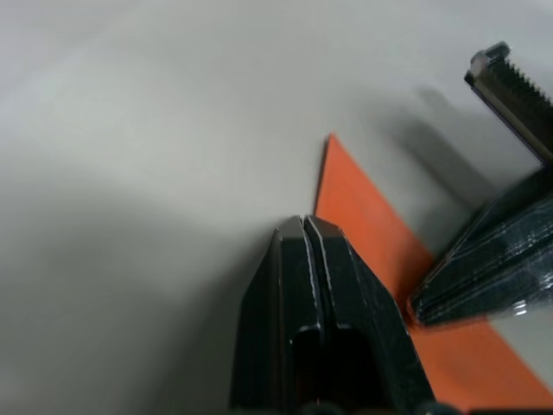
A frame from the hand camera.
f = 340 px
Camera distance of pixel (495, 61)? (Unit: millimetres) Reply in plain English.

Somewhere near 111 mm.

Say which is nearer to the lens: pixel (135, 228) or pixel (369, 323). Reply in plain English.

Pretty sure it's pixel (369, 323).

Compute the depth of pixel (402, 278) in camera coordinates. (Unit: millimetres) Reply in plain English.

Approximately 99 mm.

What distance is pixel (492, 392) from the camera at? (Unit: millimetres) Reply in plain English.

Around 88 mm.

